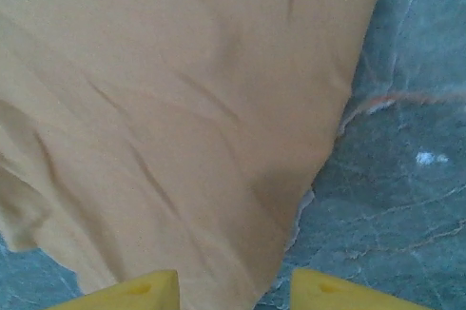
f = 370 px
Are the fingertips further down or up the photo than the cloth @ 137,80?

In the photo, the fingertips appear further down.

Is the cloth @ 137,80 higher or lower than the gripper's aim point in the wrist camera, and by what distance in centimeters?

4.0 cm up in the wrist view.

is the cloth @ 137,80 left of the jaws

yes

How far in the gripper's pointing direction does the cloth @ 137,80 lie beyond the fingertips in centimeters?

4.6 cm ahead.

